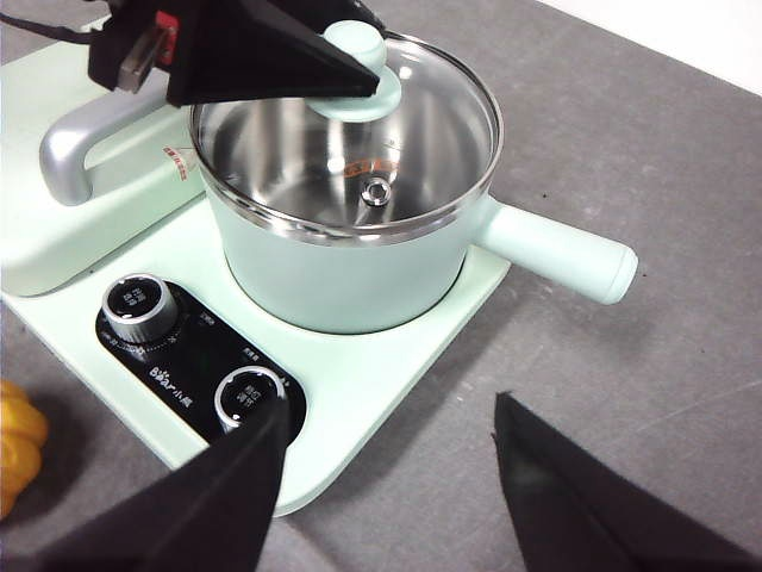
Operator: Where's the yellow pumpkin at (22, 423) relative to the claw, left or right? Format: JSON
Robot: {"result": "left"}
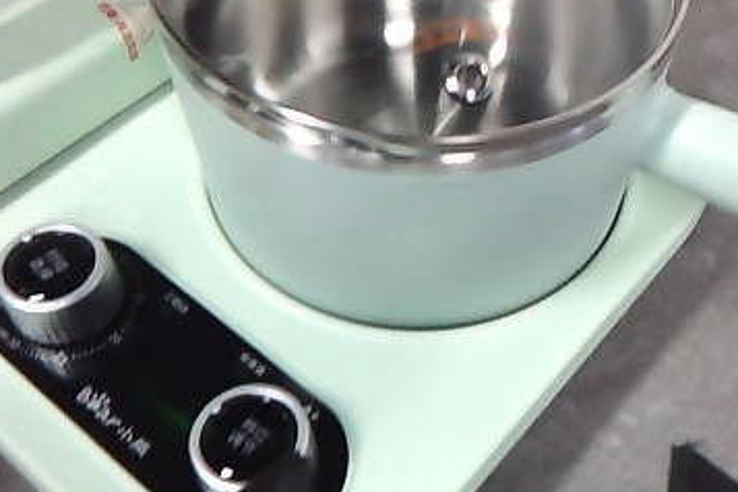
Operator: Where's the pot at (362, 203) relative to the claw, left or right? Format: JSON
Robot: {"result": "left"}
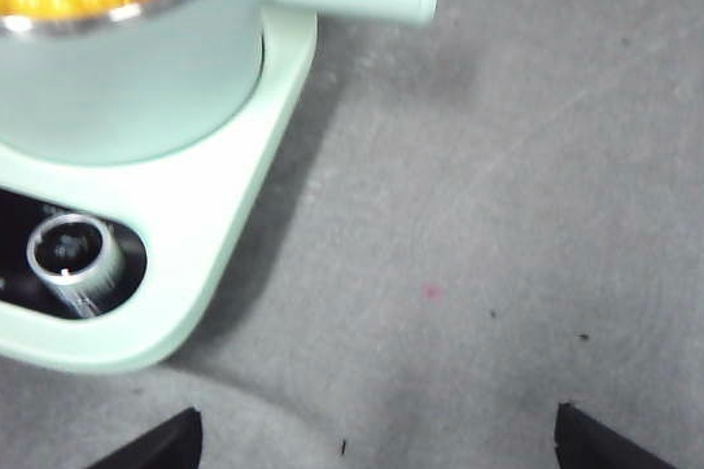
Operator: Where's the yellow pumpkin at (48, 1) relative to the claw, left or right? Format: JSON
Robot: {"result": "left"}
